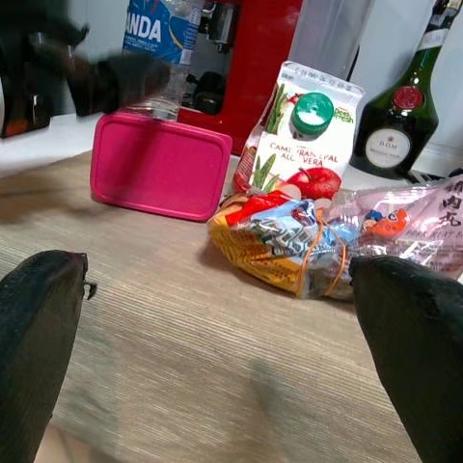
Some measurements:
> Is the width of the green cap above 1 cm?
Yes
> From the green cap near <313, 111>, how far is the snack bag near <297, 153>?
3.2 cm
